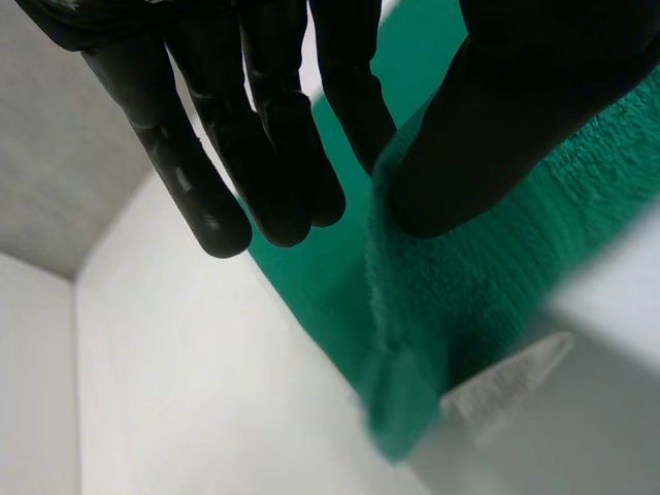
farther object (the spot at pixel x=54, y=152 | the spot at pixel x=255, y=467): the spot at pixel x=54, y=152
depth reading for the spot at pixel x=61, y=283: 0.635 m
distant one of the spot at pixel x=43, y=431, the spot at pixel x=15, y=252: the spot at pixel x=15, y=252
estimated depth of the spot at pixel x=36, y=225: 0.621 m
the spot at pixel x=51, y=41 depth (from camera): 0.546 m
